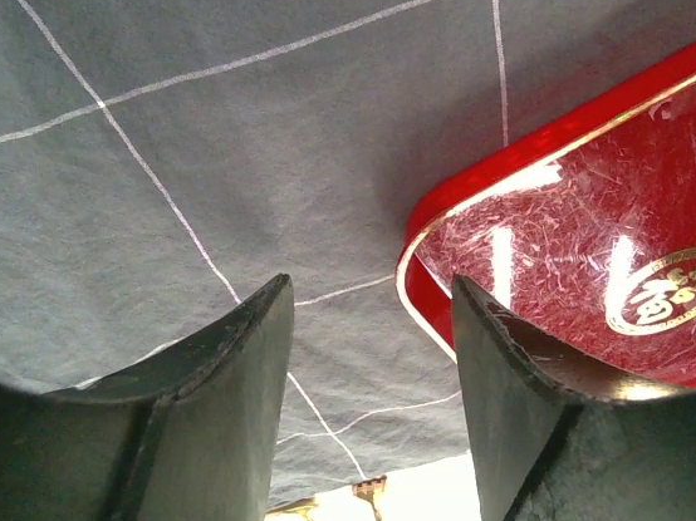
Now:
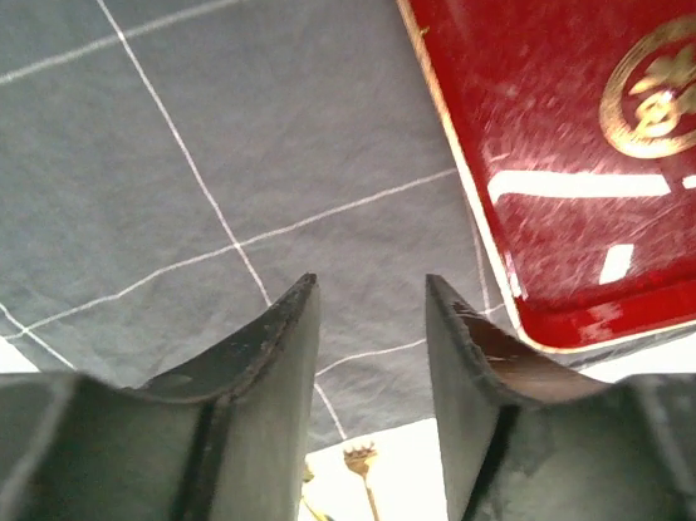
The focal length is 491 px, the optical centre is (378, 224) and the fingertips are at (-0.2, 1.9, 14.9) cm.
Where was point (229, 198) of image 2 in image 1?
[242, 275]
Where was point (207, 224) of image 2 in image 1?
[217, 300]
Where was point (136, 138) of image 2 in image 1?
[127, 216]
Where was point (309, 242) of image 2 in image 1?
[335, 314]
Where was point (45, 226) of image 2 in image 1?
[23, 310]
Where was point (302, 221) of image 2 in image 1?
[327, 294]
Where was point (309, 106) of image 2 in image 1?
[342, 177]
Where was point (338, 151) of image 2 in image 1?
[374, 224]
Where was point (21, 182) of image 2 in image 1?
out of view
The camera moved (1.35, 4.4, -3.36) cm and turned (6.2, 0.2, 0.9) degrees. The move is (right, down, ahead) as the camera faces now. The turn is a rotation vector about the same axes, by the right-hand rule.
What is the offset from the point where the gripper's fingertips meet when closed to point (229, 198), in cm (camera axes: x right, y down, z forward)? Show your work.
In image 1: (242, 275)
Lens distortion: small
Corrected for the turn = (242, 275) rotated by (-6.2, -0.2, -0.9) degrees = (239, 332)
Parallax in y = 332 − 198 = 134 px
Pixels from centre = 332 − 224 = 108 px
Depth = (focal length × move down − pixels from centre × move ahead) ÷ parallax = (491 × 4.4 − 108 × (-3.36)) ÷ 134 = (2160.4 − (-362.88)) ÷ 134 = 2523.28 ÷ 134 = 18.8 cm
Right of the camera = (x − centre x) × depth ÷ focal length = (229 − 378) × 18.8 ÷ 491 = -5.7 cm
Down from the camera = (y − centre y) × depth ÷ focal length = (198 − 224) × 18.8 ÷ 491 = -1.0 cm
From the fingertips = (right, down, depth) − fingertips = (-5.7, -1.0, 18.8) − (-0.2, 1.9, 14.9) = (-5.5, -2.9, 3.9) cm
Between the fingers? no
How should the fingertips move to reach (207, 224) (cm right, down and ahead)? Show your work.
In image 1: (217, 300)
Lens distortion: small
Corrected for the turn = (217, 300) rotated by (-6.2, -0.2, -0.9) degrees = (213, 358)
Parallax in y = 358 − 224 = 134 px
Pixels from centre = 358 − 224 = 134 px
Depth = (focal length × move down − pixels from centre × move ahead) ÷ parallax = (491 × 4.4 − 134 × (-3.36)) ÷ 134 = (2160.4 − (-450.24)) ÷ 134 = 2610.64 ÷ 134 = 19.5 cm
Right of the camera = (x − centre x) × depth ÷ focal length = (207 − 378) × 19.5 ÷ 491 = -6.8 cm
Down from the camera = (y − centre y) × depth ÷ focal length = (224 − 224) × 19.5 ÷ 491 = 0.0 cm
From the fingertips = (right, down, depth) − fingertips = (-6.8, 0.0, 19.5) − (-0.2, 1.9, 14.9) = (-6.6, -1.9, 4.6) cm
Between the fingers? no
